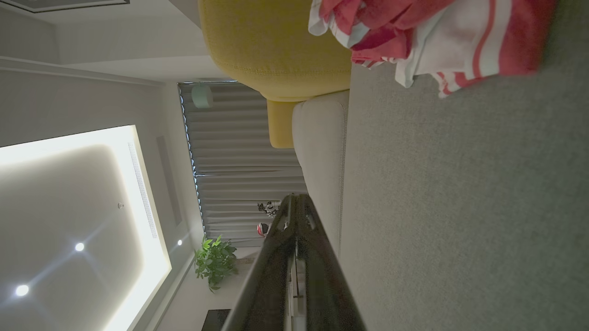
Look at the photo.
### I need to know which of point (75, 188) and the garment at (441, 37) is farther from the camera. Tell me briefly.
Point (75, 188) is further.

### which is nearer, point (270, 60) or point (516, 179)
Tell me briefly.
Closer: point (516, 179)

### Is point (273, 187) or is point (329, 145) the farther one from the camera? Tell me briefly.
point (273, 187)

### Tell me if point (188, 81) is farther away than point (448, 72). Return a boolean.
true

### How far is the garment at (441, 37) located from point (75, 188)? In inches, please. A rough figure will do. Tell me briefly.
It comes to 110 inches.

### What distance separates point (448, 72) from point (516, 179)? In inches, please. A rough figure will do. Tell me briefly.
Roughly 3 inches.

### Now find how far point (273, 187) is from point (329, 145). In inches, please. A rough figure will do. Tell me briefly.
136 inches or so.

